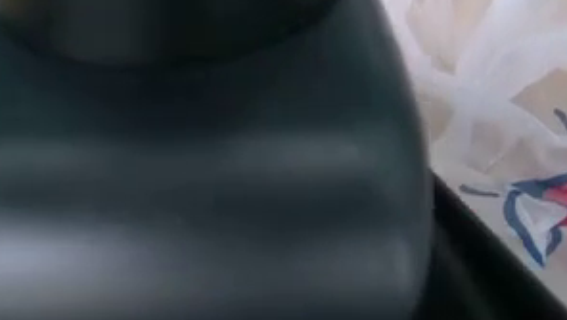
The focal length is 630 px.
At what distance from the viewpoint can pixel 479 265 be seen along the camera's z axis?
0.097 metres

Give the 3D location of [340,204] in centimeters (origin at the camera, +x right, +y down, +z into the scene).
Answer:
(0.5, 0.4, 5.6)

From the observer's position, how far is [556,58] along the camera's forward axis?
0.665 ft

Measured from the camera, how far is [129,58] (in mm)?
56

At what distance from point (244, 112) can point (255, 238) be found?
11 mm

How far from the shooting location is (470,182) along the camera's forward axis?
18.4 cm

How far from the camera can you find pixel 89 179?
52 millimetres

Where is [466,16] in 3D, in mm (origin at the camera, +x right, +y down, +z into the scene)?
(54, -44, 211)

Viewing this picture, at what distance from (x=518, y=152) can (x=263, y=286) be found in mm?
153

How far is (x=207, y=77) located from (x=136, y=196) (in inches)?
0.50

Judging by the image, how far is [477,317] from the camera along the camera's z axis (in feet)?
0.283

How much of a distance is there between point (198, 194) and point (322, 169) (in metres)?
0.011

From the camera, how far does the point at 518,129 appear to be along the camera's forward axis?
197 mm

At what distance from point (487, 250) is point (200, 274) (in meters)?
0.057

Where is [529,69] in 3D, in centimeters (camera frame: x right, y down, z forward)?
(7.0, -2.6, 20.4)

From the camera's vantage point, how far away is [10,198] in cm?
5.0

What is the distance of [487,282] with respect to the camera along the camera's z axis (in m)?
0.094
